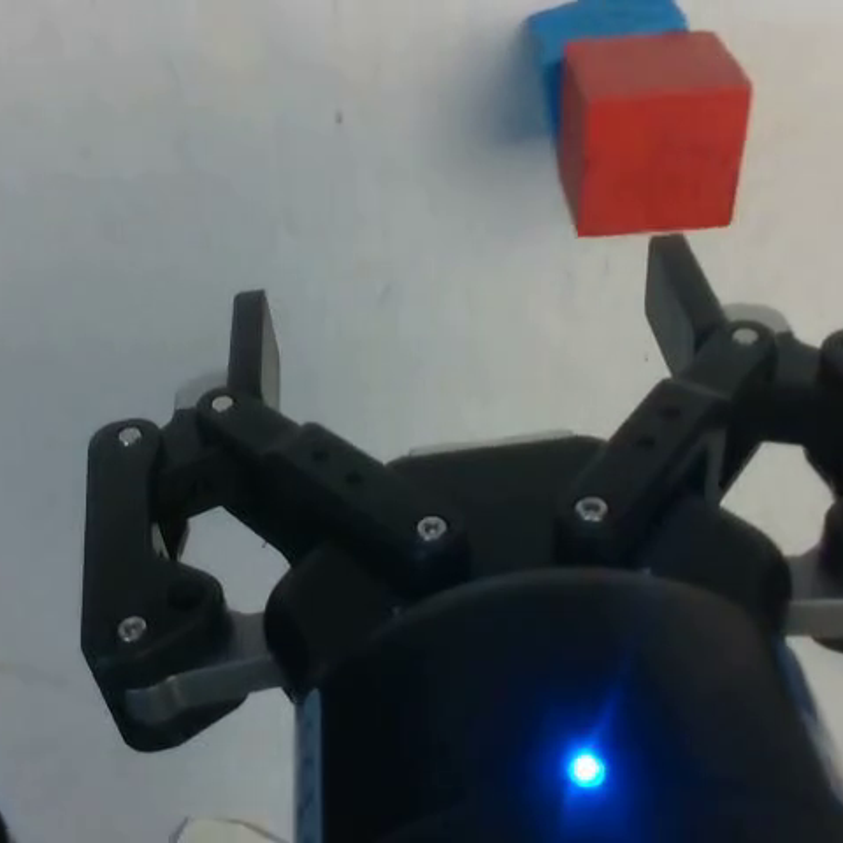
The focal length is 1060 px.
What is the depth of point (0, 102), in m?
0.43
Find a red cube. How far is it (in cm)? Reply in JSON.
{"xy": [654, 104], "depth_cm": 32.1}
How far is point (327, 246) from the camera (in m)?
0.47
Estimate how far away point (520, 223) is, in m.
0.46
